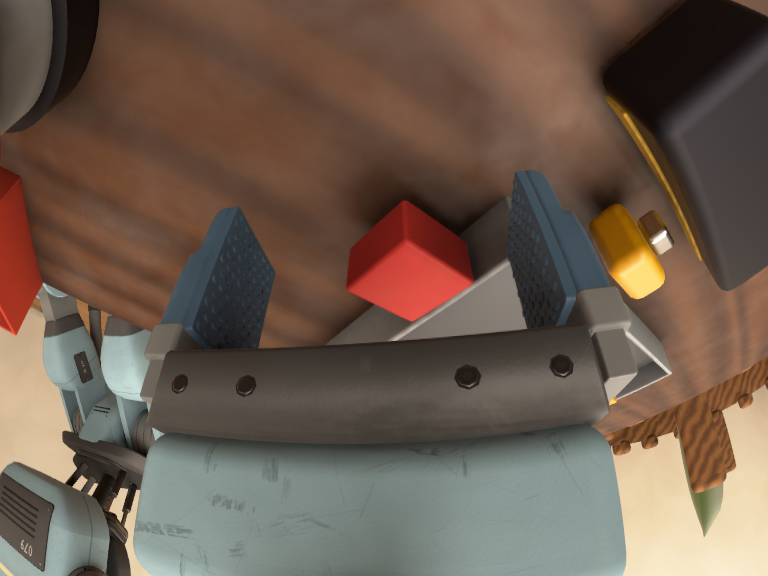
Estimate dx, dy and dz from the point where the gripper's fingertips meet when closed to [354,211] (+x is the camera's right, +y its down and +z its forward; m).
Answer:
(-0.012, -0.014, 0.041)

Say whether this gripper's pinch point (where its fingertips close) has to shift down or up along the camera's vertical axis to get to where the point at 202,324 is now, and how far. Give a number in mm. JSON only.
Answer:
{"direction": "down", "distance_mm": 33}

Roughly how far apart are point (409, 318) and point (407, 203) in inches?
2.18

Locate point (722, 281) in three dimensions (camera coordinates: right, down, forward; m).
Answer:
(0.177, -0.003, 0.131)

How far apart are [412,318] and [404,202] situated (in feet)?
0.183

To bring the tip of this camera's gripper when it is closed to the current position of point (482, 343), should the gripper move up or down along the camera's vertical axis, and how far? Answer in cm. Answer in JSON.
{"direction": "down", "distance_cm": 3.3}

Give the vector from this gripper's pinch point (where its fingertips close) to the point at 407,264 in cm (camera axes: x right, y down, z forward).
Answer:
(1.1, 1.3, 1.2)

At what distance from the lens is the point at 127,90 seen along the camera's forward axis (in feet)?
0.366

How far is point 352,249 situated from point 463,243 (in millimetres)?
51

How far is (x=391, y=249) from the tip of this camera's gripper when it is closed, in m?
0.012

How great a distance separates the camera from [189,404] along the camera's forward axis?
6.7cm

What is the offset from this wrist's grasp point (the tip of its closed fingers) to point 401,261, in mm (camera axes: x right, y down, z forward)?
(9, 12, 11)

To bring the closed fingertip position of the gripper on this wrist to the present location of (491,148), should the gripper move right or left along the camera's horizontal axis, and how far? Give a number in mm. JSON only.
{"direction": "right", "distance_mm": 47}

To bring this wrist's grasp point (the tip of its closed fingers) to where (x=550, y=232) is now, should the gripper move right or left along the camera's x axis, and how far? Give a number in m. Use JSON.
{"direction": "right", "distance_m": 0.046}

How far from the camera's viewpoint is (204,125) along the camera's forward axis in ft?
0.428

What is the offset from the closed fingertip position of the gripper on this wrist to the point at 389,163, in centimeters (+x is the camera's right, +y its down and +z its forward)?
(0.4, -3.1, 1.9)

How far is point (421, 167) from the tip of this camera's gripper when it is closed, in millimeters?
40

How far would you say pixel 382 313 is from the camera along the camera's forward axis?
0.215 metres

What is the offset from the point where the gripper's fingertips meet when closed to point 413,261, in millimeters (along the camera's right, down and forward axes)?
(13, 12, 11)

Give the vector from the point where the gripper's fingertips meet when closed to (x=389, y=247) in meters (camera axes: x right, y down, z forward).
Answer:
(0.004, 0.007, 0.010)
